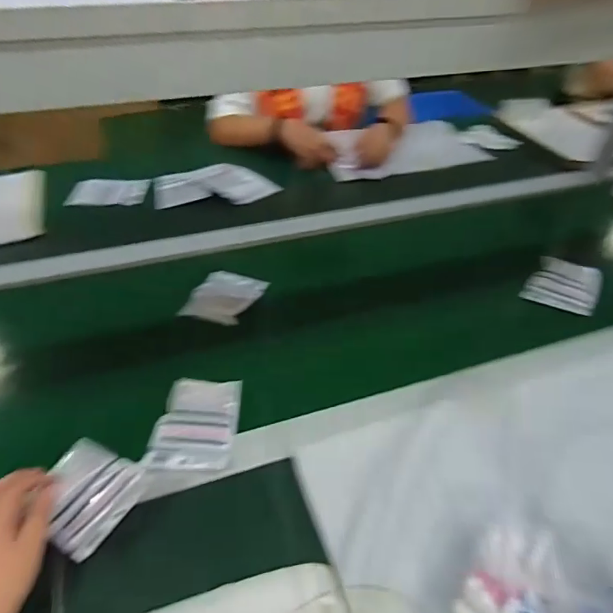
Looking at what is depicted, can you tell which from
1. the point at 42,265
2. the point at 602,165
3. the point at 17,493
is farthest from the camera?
the point at 602,165

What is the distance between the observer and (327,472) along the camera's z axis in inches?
21.61

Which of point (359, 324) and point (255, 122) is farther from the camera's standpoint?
point (255, 122)

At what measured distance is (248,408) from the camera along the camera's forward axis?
0.845 metres

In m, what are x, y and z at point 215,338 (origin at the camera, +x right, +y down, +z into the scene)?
(-0.167, 0.059, 0.853)

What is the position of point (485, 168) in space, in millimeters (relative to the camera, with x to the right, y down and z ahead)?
(446, -345, 1165)

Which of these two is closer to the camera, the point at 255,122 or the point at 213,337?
the point at 213,337

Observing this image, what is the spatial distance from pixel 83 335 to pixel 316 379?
405mm

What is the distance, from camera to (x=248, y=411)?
84.4 centimetres

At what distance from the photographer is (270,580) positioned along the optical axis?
46.3cm

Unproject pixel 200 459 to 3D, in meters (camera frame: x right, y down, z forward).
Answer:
(-0.125, 0.180, 0.552)

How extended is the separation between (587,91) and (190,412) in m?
1.673

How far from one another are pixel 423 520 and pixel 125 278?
59.9 centimetres

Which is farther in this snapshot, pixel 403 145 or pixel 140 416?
pixel 403 145

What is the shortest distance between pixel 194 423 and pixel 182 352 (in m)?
0.267

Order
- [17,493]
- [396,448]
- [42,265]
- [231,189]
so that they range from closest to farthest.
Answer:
[17,493], [396,448], [42,265], [231,189]

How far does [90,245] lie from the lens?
3.105 feet

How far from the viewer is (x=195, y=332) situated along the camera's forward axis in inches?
33.33

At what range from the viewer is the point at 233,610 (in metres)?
0.445

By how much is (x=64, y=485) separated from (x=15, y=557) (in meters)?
0.084

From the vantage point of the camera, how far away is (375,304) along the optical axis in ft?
2.651

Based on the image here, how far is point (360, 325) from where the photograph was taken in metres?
0.820

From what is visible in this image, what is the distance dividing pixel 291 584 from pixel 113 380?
0.490m
